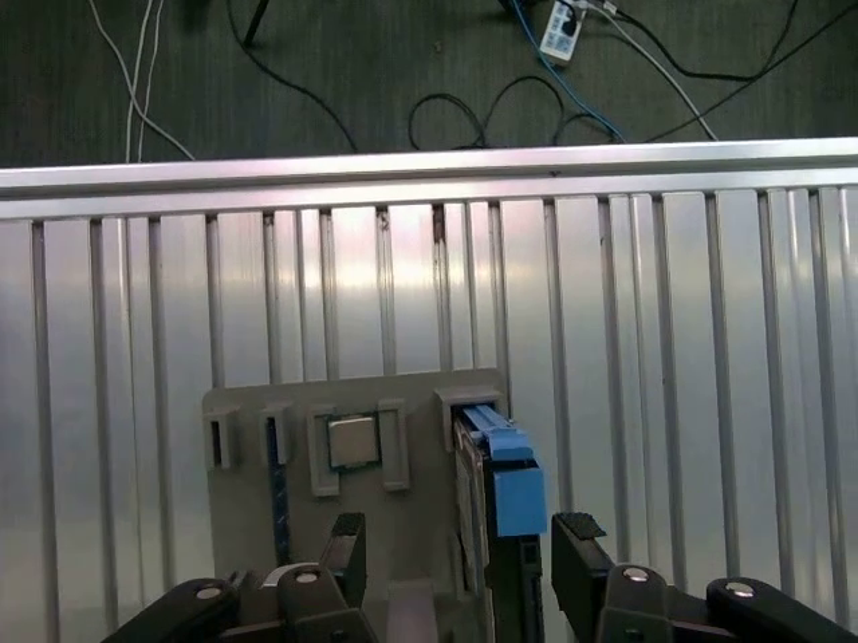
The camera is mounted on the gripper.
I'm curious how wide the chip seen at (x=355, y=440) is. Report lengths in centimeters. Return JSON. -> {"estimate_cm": 3.2}
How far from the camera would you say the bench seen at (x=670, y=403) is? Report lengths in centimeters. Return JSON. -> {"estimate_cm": 38.5}
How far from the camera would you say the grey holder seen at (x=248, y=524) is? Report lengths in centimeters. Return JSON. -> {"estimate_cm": 35.8}
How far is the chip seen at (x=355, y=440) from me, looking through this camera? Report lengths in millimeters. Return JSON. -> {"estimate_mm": 355}
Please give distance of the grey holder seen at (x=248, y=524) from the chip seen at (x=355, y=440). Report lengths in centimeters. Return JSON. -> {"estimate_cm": 9.4}
